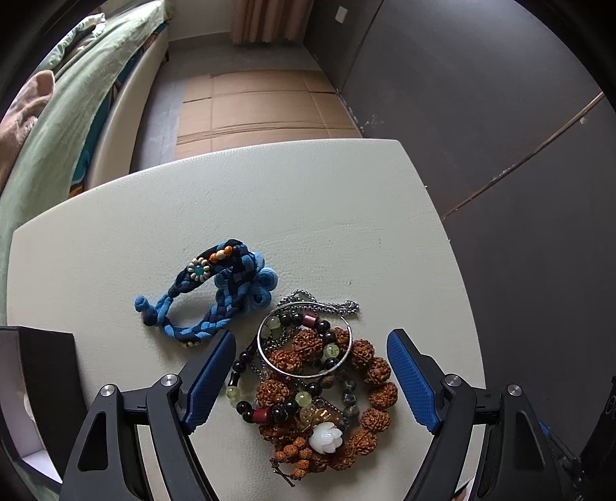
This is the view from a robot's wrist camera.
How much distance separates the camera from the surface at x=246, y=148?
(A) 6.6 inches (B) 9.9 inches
(A)
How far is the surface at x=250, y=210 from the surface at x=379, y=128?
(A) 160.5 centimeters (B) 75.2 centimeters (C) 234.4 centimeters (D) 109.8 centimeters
(B)
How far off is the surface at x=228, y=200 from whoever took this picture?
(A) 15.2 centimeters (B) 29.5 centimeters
(A)
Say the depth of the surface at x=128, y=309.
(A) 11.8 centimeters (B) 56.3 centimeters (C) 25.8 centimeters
(A)
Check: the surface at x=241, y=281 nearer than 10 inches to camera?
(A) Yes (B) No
(A)
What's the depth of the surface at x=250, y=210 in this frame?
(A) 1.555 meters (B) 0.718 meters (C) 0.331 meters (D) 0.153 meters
(D)
